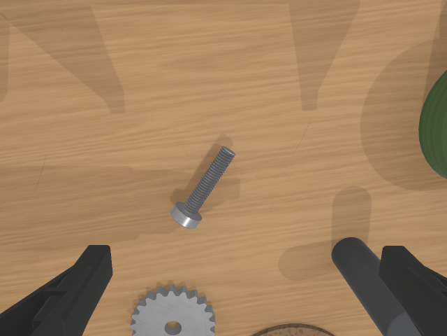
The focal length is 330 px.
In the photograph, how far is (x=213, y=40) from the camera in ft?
0.62

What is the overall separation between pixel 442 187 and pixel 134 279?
0.706 feet

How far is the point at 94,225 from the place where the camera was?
8.48 inches

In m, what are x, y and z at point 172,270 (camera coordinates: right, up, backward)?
(-0.035, -0.070, -0.226)

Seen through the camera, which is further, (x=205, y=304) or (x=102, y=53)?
(x=205, y=304)

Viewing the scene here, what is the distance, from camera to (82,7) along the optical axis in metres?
0.18

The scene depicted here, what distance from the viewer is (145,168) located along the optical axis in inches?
8.15

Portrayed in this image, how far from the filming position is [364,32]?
7.54 inches

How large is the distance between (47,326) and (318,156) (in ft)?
0.57

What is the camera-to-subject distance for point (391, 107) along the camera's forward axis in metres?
0.20

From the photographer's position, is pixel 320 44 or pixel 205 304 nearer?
pixel 320 44

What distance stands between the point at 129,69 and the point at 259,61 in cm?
7.6

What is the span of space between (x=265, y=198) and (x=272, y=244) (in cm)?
3.4

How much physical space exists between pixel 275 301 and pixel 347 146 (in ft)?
0.39

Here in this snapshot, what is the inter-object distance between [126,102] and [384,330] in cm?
18.2

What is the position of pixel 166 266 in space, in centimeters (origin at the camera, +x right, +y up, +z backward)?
(-3.9, -6.7, -22.5)

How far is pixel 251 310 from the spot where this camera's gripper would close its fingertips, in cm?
13.6

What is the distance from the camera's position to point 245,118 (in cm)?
20.2

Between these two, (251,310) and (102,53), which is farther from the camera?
(251,310)

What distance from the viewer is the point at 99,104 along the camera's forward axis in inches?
7.70

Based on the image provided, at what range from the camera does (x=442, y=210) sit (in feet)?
0.73

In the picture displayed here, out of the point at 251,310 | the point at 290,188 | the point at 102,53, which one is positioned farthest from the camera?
the point at 251,310

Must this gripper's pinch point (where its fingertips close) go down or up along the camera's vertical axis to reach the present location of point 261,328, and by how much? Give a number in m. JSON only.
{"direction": "down", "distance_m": 0.083}

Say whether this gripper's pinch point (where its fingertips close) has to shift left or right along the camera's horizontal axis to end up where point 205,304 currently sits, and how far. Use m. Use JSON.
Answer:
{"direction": "left", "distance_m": 0.021}

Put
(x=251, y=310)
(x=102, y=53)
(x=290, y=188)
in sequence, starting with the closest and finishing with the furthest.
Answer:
(x=102, y=53) < (x=290, y=188) < (x=251, y=310)

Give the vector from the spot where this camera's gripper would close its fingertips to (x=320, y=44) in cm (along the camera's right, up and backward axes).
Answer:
(4.8, 10.5, -7.1)

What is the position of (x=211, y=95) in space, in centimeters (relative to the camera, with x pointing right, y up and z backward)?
(-0.7, 4.3, -19.7)
